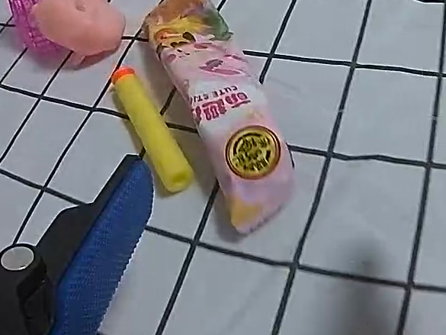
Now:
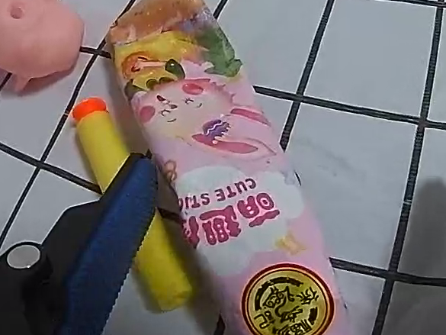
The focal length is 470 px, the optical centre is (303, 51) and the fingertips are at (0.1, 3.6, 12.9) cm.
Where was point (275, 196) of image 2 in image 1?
[248, 94]
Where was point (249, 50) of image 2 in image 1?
[239, 28]
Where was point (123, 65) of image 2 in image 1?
[155, 36]
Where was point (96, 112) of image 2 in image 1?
[129, 75]
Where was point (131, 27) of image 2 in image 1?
[159, 15]
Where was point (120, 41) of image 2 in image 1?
[152, 24]
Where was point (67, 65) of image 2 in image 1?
[113, 46]
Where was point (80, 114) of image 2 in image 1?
[118, 77]
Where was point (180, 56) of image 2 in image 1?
[192, 30]
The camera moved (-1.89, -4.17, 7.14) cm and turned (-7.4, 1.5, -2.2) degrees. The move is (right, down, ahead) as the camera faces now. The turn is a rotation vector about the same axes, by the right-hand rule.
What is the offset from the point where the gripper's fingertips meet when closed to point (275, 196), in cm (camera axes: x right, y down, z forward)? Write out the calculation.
In image 1: (248, 94)
Lens distortion: small
Corrected for the turn = (248, 94) rotated by (7.4, -1.5, 2.2) degrees = (235, 31)
Parallax in y = 31 - 196 = -165 px
Pixels from centre = 31 - 51 = -20 px
Depth = (focal length × move down - pixels from centre × move ahead) / parallax = (470 × (-4.17) - (-20) × 7.14) / (-165) = (-1959.9 - (-142.8)) / (-165) = -1817.1 / (-165) = 11.0 cm
Right of the camera = (x - centre x) × depth / focal length = (275 - 303) × 11.0 / 470 = -0.7 cm
Down from the camera = (y - centre y) × depth / focal length = (196 - 51) × 11.0 / 470 = 3.4 cm
From the fingertips = (right, down, depth) - fingertips = (-0.7, 3.4, 11.0) - (0.1, 3.6, 12.9) = (-0.8, -0.2, -1.9) cm
Between the fingers? yes
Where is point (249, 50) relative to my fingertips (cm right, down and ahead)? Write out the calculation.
In image 1: (239, 28)
Lens distortion: small
Corrected for the turn = (239, 28) rotated by (7.4, -1.5, 2.2) degrees = (227, -37)
Parallax in y = -37 - 50 = -87 px
Pixels from centre = -37 - 51 = -88 px
Depth = (focal length × move down - pixels from centre × move ahead) / parallax = (470 × (-4.17) - (-88) × 7.14) / (-87) = (-1959.9 - (-628.32)) / (-87) = -1331.58 / (-87) = 15.3 cm
Right of the camera = (x - centre x) × depth / focal length = (249 - 303) × 15.3 / 470 = -1.8 cm
Down from the camera = (y - centre y) × depth / focal length = (50 - 51) × 15.3 / 470 = 0.0 cm
From the fingertips = (right, down, depth) - fingertips = (-1.8, 0.0, 15.3) - (0.1, 3.6, 12.9) = (-1.9, -3.6, 2.4) cm
Between the fingers? no
